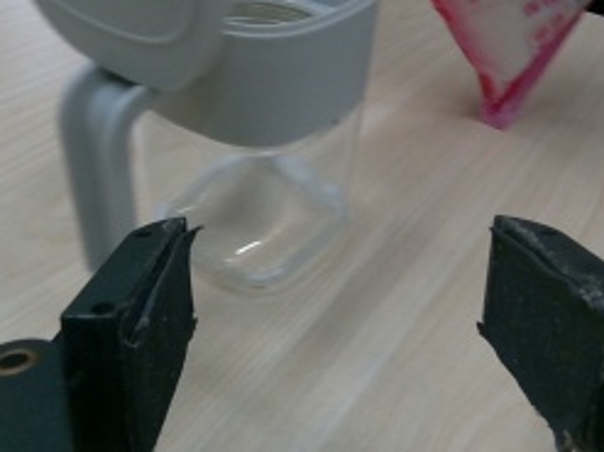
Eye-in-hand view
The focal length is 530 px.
What distance is the spot at (446,238) from the camera at?
23.4cm

In this picture, how far from the camera is the spot at (363,230)?
23.4cm

Compute the norm of the vector from the spot at (570,216) to the spot at (363,230).
10.2cm

Quick one: depth of the spot at (165,375)?
8.3cm

How far is the spot at (436,323) to the spot at (583,155)?
15.6cm

Is the spot at (436,323) or the spot at (602,184) the nearer one?
The spot at (436,323)

Between the spot at (570,216) and the spot at (583,155), which is further from where the shot was taken?
The spot at (583,155)

